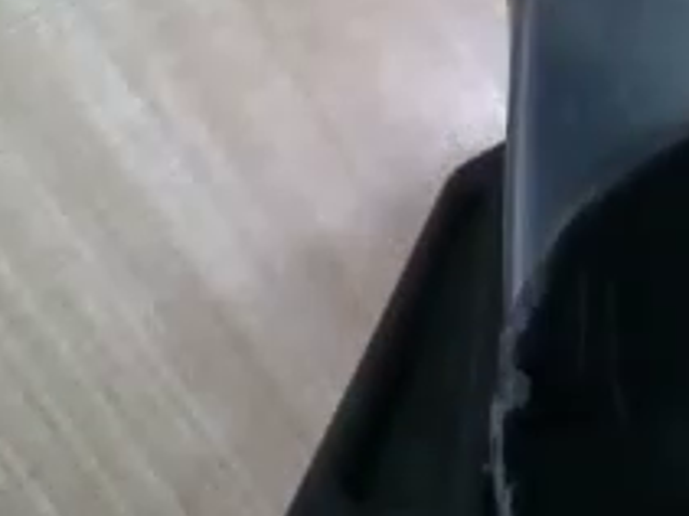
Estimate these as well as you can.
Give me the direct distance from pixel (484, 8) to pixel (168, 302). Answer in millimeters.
About 98 millimetres
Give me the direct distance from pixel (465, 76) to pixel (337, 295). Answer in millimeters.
About 59 millimetres
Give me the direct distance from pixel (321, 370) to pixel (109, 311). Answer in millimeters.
About 47 millimetres
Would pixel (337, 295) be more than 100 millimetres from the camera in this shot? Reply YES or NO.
YES
